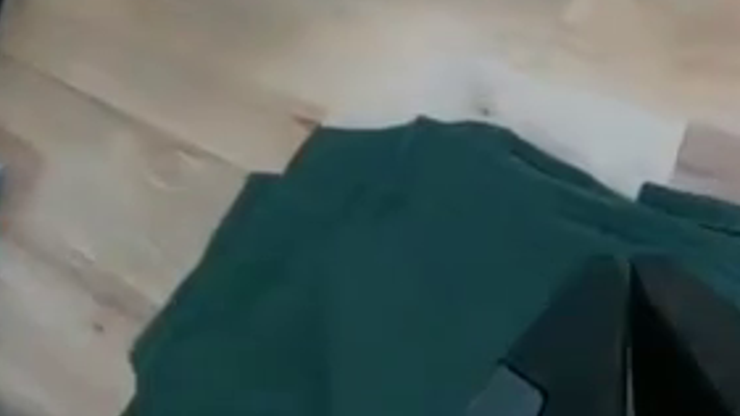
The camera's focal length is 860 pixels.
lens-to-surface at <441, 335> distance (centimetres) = 33.2
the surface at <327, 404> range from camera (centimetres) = 35.9
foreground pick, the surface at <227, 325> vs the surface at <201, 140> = surface at <227, 325>
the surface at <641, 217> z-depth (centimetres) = 28.1
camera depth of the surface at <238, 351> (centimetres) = 39.2
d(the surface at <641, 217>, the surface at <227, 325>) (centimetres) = 19.9
